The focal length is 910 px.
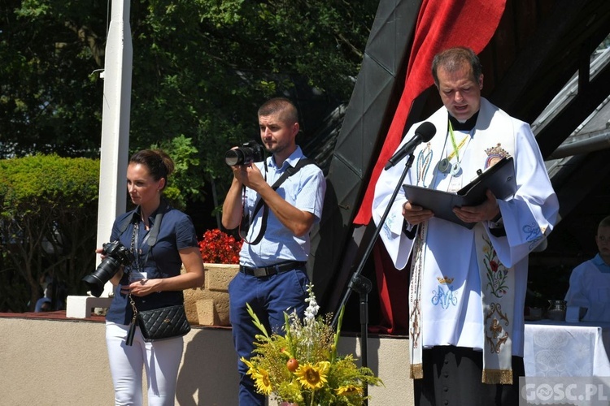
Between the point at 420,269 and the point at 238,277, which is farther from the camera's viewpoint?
the point at 238,277

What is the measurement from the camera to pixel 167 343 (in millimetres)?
5082

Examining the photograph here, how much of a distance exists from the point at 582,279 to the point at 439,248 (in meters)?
3.46

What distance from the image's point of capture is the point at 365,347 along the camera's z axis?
4160mm

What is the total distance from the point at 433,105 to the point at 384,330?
55.3 inches

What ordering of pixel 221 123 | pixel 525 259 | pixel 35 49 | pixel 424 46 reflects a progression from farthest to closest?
pixel 35 49 → pixel 221 123 → pixel 424 46 → pixel 525 259

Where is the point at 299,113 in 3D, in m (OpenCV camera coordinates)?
(-0.08, -1.39, 14.08)

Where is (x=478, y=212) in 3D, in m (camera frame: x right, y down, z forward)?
(0.67, 0.04, 3.54)

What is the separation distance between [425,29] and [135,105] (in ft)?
20.5

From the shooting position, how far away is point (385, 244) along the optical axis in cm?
409

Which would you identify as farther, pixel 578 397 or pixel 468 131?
pixel 578 397

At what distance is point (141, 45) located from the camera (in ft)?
38.1

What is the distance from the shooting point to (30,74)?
45.7ft

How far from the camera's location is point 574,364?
19.0 feet

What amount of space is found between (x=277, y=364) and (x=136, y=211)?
6.13 feet

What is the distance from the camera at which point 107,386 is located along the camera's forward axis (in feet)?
20.9

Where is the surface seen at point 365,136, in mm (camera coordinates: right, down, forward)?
(367, -401, 5508)

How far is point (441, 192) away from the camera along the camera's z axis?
348 cm

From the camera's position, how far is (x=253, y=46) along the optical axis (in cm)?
1263

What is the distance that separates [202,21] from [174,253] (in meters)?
6.24

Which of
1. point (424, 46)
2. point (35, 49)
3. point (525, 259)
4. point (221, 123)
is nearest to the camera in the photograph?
point (525, 259)

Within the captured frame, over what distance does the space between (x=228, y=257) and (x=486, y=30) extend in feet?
8.06

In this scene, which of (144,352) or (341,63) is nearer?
(144,352)
